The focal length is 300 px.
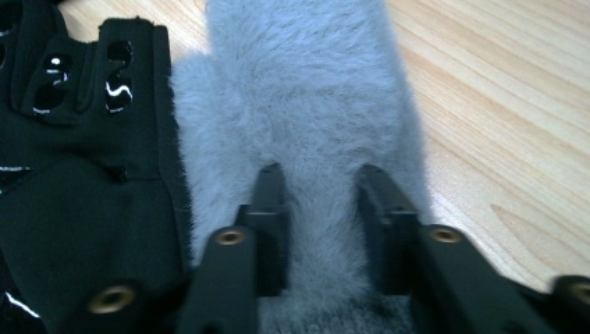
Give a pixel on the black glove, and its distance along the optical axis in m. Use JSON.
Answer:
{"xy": [77, 173], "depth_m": 0.108}

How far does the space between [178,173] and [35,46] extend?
0.094 m

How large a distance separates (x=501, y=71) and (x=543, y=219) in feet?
0.243

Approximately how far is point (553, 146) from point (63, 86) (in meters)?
0.212

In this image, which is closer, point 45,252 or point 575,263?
point 45,252

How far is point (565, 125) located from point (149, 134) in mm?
182

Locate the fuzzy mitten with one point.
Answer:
(306, 89)

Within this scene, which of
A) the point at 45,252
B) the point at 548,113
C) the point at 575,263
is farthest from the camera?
the point at 548,113

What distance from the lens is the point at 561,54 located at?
0.155 meters

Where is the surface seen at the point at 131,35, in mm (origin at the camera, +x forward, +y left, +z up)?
(126, 68, 55)

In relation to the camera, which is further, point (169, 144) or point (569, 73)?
point (569, 73)

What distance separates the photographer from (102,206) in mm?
105

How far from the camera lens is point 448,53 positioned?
153 millimetres

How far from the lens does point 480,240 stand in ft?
0.388

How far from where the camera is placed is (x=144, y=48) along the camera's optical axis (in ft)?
0.407

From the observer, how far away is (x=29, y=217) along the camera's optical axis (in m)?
0.099

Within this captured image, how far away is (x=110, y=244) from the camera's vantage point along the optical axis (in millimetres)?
101

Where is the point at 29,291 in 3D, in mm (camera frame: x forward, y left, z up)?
(91, 80, -38)

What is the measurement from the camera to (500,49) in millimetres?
155
